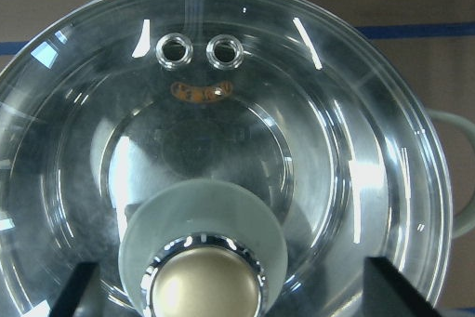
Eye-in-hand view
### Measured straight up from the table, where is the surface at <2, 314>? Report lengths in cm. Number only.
13.6

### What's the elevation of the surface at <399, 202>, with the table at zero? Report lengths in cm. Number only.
12.4

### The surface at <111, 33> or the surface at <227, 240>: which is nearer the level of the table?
surface at <111, 33>

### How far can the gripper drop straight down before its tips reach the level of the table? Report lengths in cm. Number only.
18.1

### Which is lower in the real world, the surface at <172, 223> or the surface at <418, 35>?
surface at <418, 35>

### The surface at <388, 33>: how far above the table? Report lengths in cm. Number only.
0.0

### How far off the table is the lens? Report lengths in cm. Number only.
33.2

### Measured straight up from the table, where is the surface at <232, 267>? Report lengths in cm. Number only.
19.6

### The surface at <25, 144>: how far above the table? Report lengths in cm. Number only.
11.5

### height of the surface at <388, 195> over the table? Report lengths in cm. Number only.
11.9

